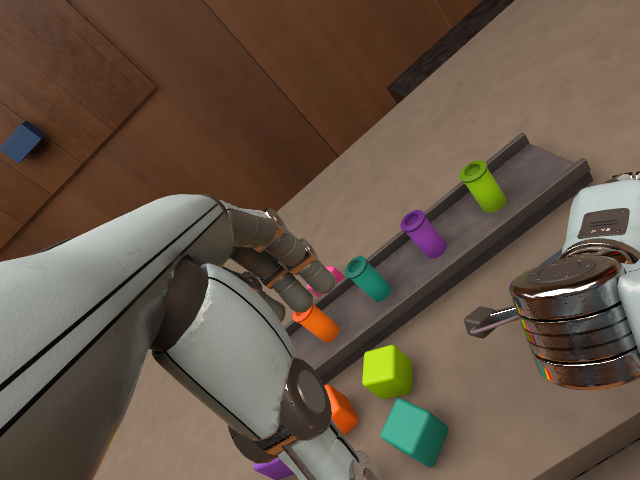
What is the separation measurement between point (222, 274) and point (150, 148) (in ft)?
7.646

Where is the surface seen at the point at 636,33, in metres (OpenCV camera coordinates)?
(0.577, -0.376, 0.749)

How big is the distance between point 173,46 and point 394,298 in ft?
6.132

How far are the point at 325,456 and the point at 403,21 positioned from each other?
240.6cm

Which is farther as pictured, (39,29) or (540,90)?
(39,29)

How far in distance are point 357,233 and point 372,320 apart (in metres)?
0.312

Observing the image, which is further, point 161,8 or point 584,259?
point 161,8

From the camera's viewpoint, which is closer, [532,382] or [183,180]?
[532,382]

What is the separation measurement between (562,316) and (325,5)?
2175 mm

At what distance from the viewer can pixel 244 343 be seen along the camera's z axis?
0.105m

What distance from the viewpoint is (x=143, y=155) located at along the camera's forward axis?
87.33 inches

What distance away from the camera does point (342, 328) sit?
2.403 ft

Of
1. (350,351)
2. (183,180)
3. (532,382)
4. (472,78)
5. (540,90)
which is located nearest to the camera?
(532,382)

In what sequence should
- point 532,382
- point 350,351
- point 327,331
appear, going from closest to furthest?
point 532,382, point 350,351, point 327,331

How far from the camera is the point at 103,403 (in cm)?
6.5

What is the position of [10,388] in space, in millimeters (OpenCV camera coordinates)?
(-40, 19, 54)

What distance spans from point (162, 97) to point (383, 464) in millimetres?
2062

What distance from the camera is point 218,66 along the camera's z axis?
6.831ft

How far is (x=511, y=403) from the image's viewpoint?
1.613 feet

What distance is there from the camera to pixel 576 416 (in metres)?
0.440

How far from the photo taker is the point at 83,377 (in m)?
0.062

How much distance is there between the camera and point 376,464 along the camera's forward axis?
0.556m

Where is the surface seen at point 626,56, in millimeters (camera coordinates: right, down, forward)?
(544, -325, 729)
